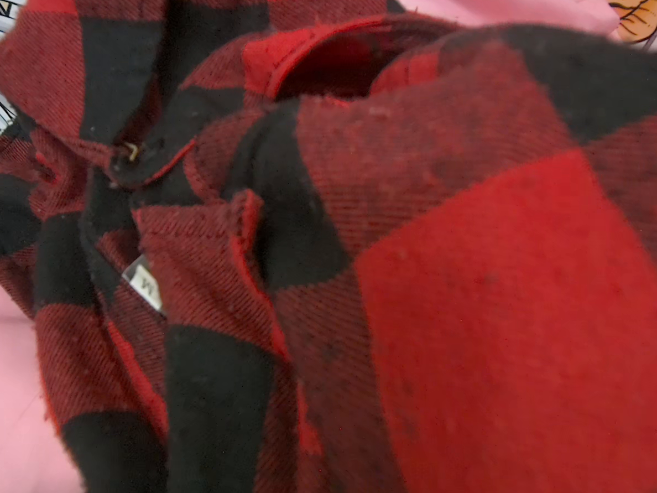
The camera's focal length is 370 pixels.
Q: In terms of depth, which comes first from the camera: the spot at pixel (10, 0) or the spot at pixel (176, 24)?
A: spot at pixel (176, 24)
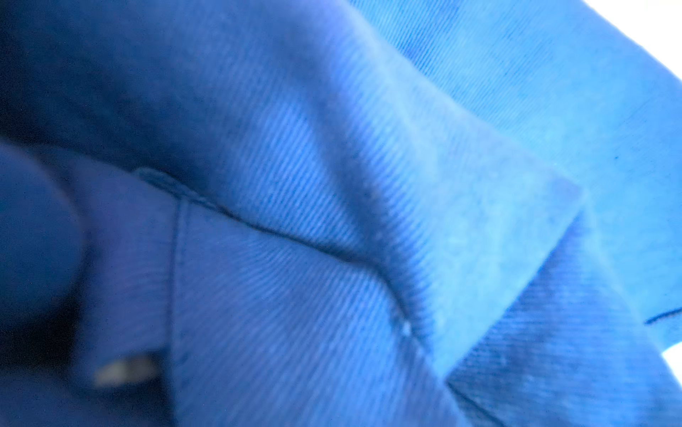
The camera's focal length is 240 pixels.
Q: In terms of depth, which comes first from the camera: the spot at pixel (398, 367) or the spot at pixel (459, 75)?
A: spot at pixel (398, 367)
